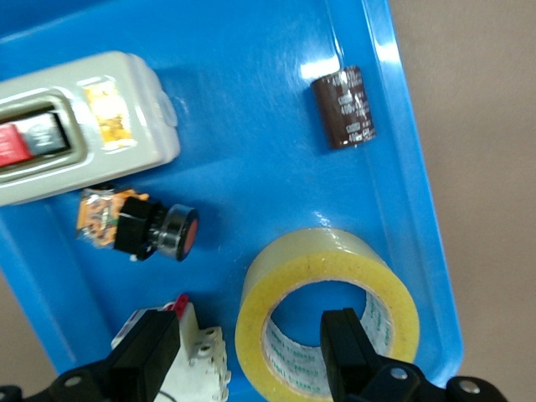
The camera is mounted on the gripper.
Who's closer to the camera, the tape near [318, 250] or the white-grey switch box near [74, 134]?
the white-grey switch box
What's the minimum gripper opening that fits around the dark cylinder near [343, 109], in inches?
about 1.1 in
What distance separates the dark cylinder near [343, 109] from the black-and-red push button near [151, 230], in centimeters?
about 13.3 cm
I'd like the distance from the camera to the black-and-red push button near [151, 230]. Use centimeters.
about 19.4 cm
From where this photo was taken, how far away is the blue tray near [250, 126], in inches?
about 8.2 in
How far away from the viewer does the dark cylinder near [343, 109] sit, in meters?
about 0.183 m
